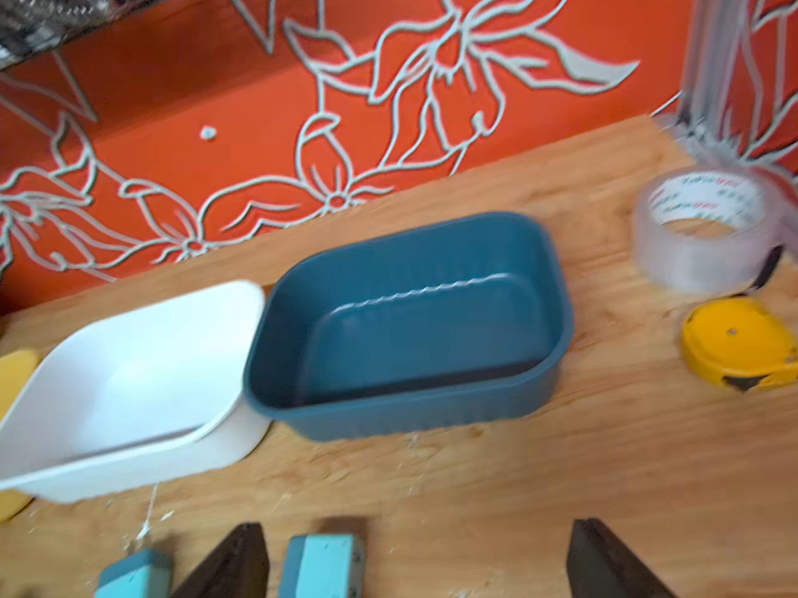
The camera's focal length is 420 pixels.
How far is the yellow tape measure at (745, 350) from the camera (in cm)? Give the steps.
Actual size ≈ 6.3 cm
Edges: (739, 296), (751, 390)
Size in pixels = √((751 − 739)² + (390 − 296)²) = 95 px
Depth = focal length × actual size / size in pixels = 420 × 6.3 / 95 = 27.9 cm
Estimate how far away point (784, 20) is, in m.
0.37
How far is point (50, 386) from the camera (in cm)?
41.3
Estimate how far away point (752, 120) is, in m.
0.44
